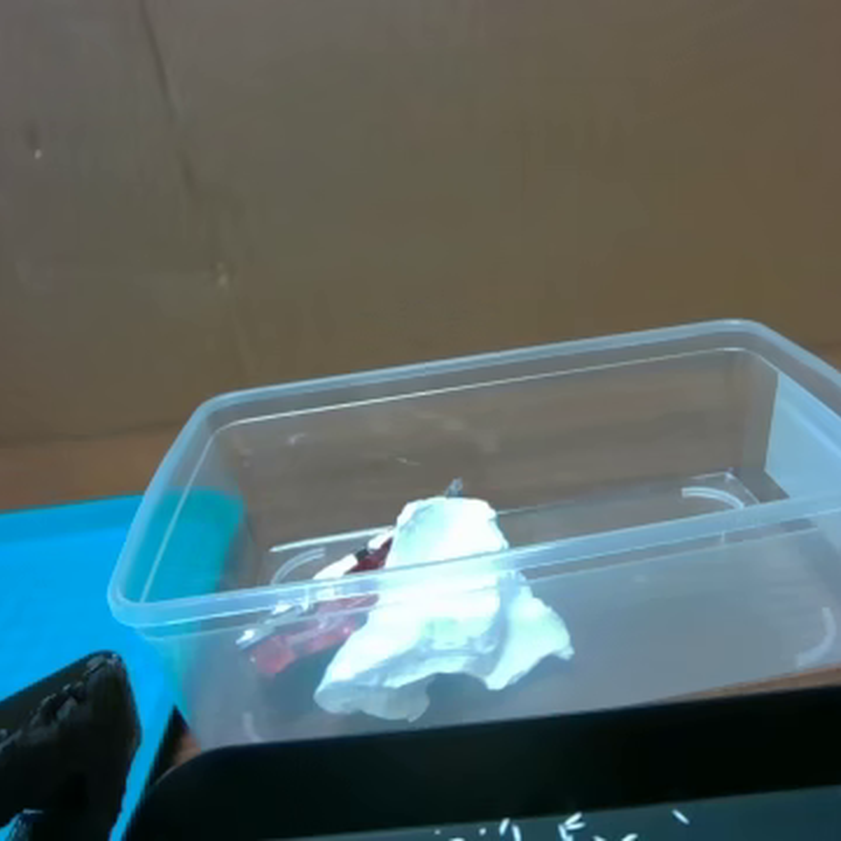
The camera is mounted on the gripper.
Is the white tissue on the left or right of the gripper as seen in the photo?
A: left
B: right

A

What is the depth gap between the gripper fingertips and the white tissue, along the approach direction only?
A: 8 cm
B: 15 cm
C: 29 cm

B

